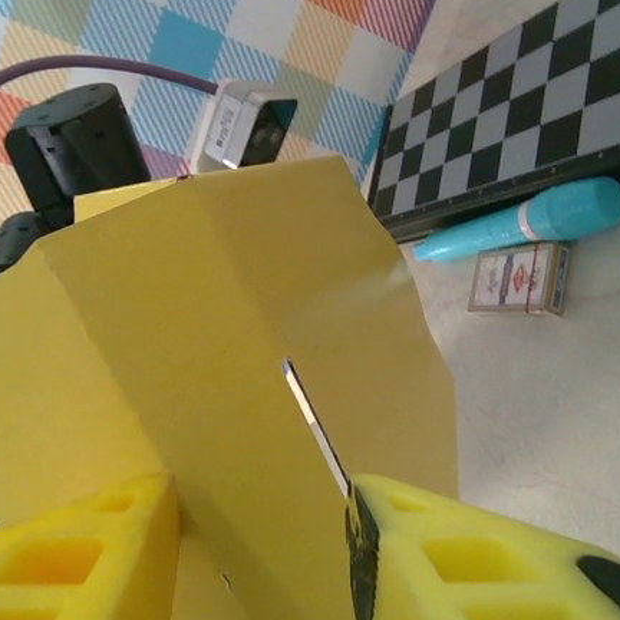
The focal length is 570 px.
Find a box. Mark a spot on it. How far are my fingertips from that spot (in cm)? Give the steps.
Where the fingertips would meet: pixel (260, 503), depth ≈ 9.3 cm
Box: pixel (518, 280), depth ≈ 47.6 cm
Ahead = object depth - fingertip depth = 47.6 - 9.3 = 38.3 cm
Right of the fingertips ≈ 22.5 cm
Down from the fingertips ≈ -4.3 cm
Total distance = √(ahead² + right² + down²) = √(38.3² + 22.5² + (-4.3)²) = 44.6 cm
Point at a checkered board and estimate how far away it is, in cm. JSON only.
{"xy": [569, 98], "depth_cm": 44.9}
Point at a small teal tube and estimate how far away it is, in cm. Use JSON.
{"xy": [576, 210], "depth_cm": 41.8}
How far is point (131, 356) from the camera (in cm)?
9.7
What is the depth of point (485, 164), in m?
0.519
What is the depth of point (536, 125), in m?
0.474
